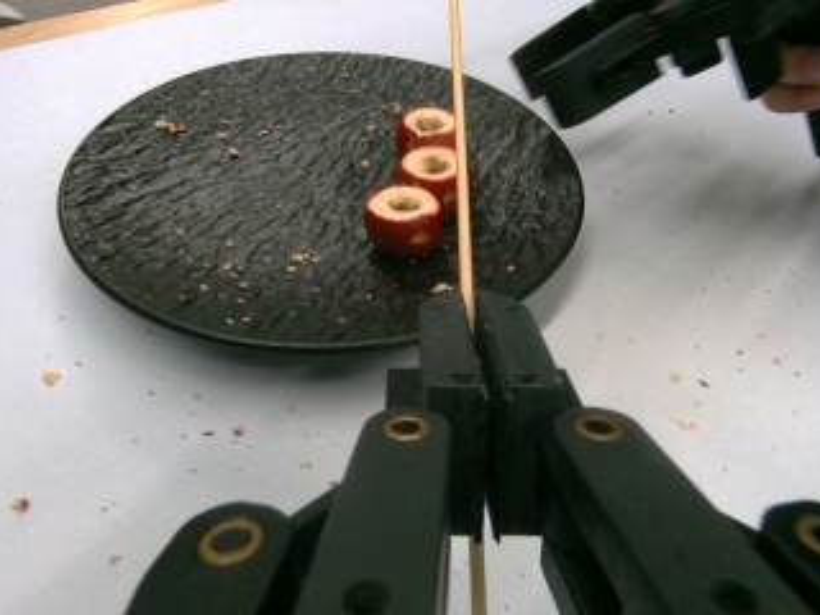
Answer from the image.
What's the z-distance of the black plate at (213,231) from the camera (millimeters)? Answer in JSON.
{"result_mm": 213}
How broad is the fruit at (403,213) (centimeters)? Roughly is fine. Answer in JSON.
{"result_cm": 3}
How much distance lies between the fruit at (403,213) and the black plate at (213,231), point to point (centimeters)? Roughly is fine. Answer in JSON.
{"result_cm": 7}
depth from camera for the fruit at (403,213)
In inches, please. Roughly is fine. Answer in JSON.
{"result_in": 8}
